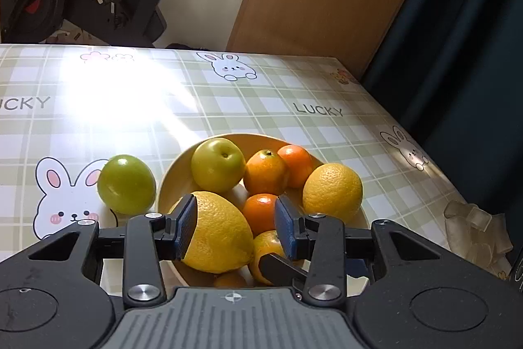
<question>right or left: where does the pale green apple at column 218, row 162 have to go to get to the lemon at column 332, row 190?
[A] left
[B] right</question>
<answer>[B]</answer>
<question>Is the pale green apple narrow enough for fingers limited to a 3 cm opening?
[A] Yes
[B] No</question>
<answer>[B]</answer>
